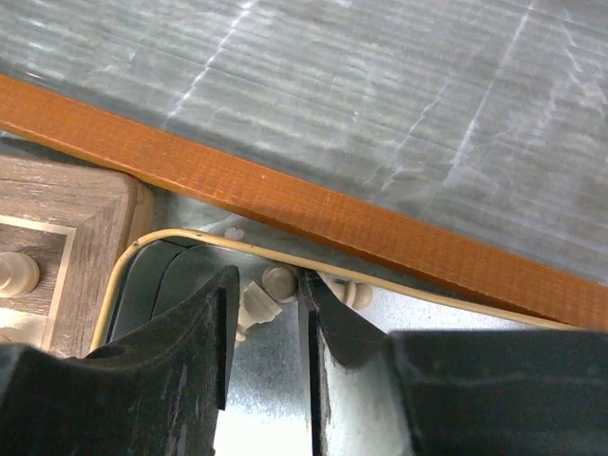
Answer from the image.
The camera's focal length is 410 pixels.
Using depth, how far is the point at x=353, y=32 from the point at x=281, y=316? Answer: roughly 13.2 cm
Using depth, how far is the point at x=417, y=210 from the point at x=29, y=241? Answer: roughly 15.6 cm
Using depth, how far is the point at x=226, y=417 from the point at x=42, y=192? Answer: roughly 11.3 cm
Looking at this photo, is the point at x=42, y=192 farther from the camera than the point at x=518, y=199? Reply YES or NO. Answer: NO
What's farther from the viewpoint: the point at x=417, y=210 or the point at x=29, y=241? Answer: the point at x=417, y=210
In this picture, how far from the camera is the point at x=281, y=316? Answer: roughly 16.7 cm
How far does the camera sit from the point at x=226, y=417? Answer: roughly 16.3 cm
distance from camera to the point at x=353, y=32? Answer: roughly 19.0 cm
